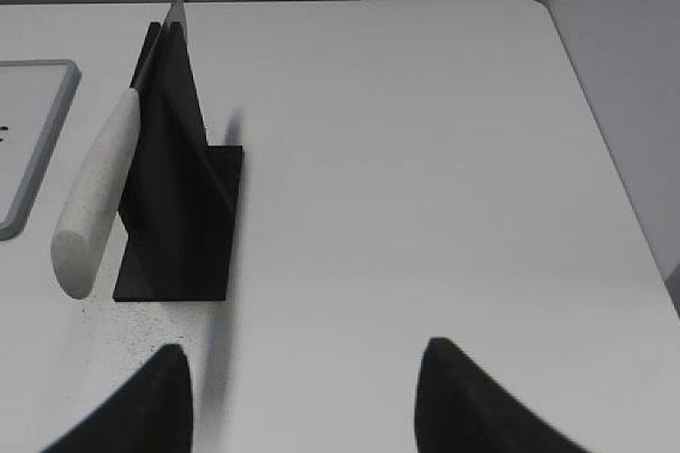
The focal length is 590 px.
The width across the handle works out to 0.023 meters.
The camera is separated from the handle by 0.274 meters.
